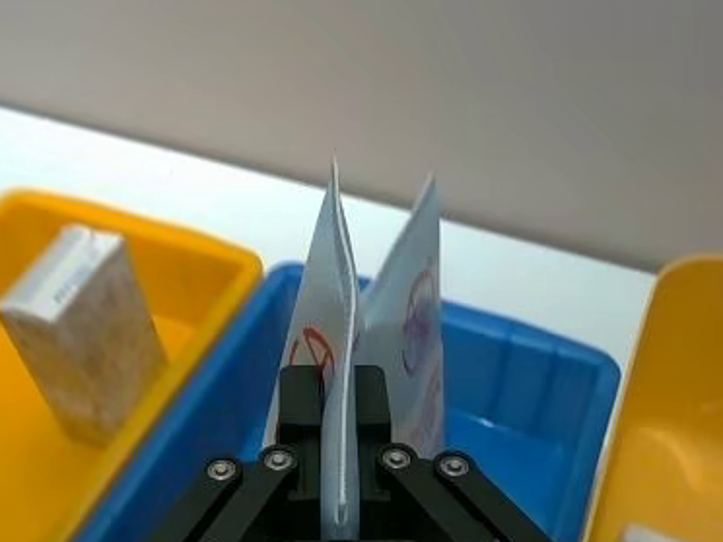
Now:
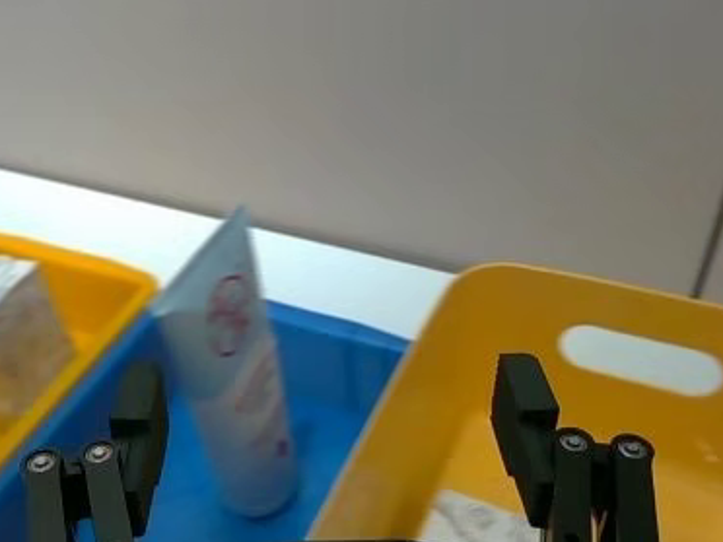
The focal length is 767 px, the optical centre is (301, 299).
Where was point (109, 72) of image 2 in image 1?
[182, 7]
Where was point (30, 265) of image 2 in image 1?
[113, 239]
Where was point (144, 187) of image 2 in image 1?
[208, 142]
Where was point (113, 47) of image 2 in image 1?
out of view
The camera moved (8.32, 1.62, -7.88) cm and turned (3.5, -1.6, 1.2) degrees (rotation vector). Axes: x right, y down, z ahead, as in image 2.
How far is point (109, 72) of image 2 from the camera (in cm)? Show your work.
In image 1: (182, 7)
Lens distortion: small
With the camera's turn undone = (182, 7) rotated by (-3.5, 1.6, -1.2) degrees = (201, 63)
Parallax in x = 201 − 109 = 92 px
Pixels from centre = 201 − 301 = -100 px
Depth = (focal length × move right − pixels from centre × move ahead) ÷ parallax = (767 × 8.32 − (-100) × (-7.88)) ÷ 92 = (6381.44 − 788) ÷ 92 = 5593.44 ÷ 92 = 60.8 cm
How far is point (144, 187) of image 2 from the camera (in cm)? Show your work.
In image 1: (208, 142)
Lens distortion: small
With the camera's turn undone = (208, 142) rotated by (-3.5, 1.6, -1.2) degrees = (228, 192)
Parallax in x = 228 − 144 = 84 px
Pixels from centre = 228 − 301 = -73 px
Depth = (focal length × move right − pixels from centre × move ahead) ÷ parallax = (767 × 8.32 − (-73) × (-7.88)) ÷ 84 = (6381.44 − 575.24) ÷ 84 = 5806.2 ÷ 84 = 69.1 cm
